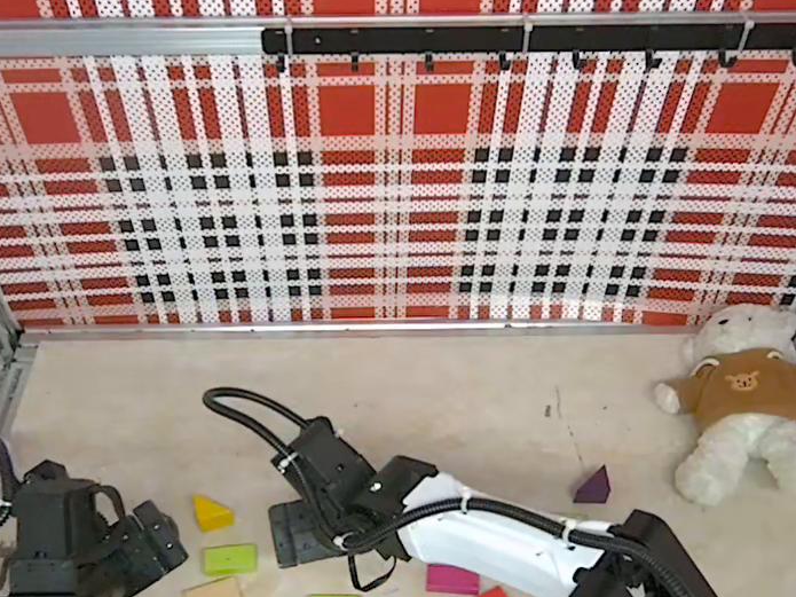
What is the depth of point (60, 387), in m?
1.188
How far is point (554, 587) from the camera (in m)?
0.582
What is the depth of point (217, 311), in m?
1.280
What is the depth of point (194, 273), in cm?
122.5
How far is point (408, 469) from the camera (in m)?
0.723
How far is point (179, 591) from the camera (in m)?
0.968
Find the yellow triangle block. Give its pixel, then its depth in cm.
(210, 516), 102.4 cm
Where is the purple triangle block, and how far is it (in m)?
(596, 491), 1.034 m
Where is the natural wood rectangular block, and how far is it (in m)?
(218, 594), 0.966 m
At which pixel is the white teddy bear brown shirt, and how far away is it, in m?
(753, 397), 1.058 m
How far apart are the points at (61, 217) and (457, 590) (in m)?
0.712
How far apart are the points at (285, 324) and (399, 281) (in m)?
0.187
